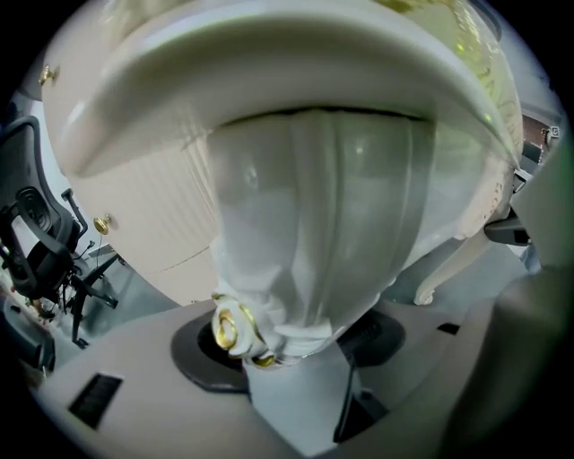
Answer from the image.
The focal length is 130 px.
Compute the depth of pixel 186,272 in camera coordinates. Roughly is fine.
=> ~18 cm.
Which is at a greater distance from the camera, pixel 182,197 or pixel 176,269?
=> Pixel 176,269.
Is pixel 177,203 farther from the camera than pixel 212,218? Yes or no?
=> No.
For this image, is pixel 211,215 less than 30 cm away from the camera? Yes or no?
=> Yes.
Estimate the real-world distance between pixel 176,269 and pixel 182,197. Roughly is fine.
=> ~12 cm.
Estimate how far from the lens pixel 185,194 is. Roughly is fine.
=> ~14 cm.
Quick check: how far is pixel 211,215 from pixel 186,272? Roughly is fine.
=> ~11 cm.
